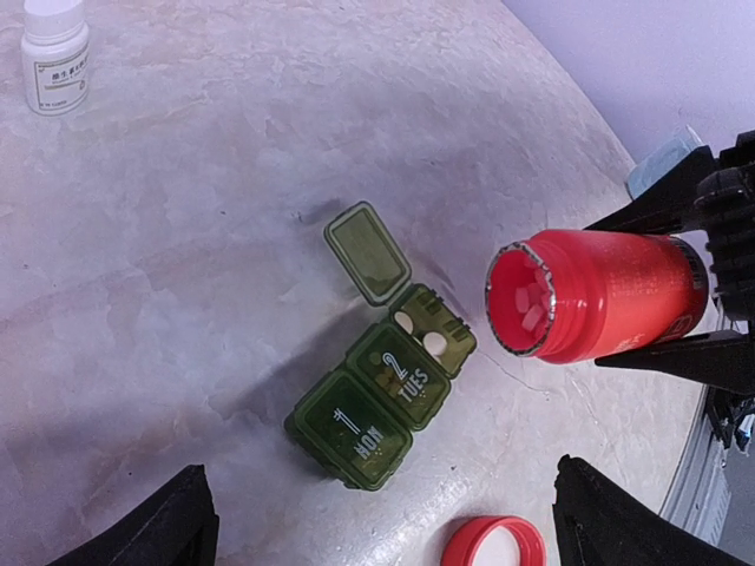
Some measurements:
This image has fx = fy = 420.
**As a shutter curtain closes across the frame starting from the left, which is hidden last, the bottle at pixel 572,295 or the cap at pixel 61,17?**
the bottle

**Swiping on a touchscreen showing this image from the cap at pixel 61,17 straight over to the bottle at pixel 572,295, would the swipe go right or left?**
right

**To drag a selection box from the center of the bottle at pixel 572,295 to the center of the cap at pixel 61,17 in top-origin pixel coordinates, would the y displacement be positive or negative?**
negative

